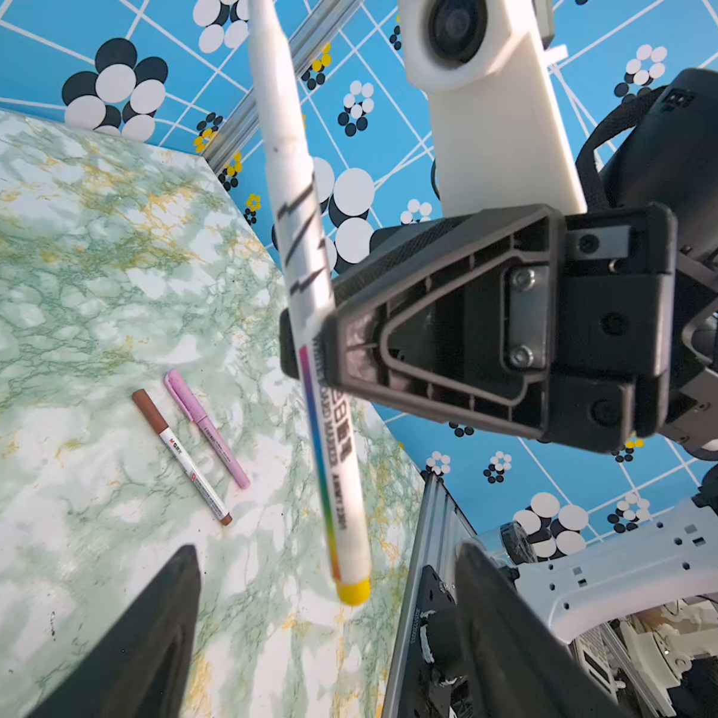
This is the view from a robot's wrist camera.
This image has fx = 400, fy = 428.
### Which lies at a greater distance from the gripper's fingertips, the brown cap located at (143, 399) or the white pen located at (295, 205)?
The brown cap

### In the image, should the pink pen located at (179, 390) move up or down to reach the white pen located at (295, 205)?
Up

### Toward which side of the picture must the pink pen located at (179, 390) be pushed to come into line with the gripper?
Right

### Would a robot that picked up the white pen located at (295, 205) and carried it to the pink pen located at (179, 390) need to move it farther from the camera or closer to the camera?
Farther

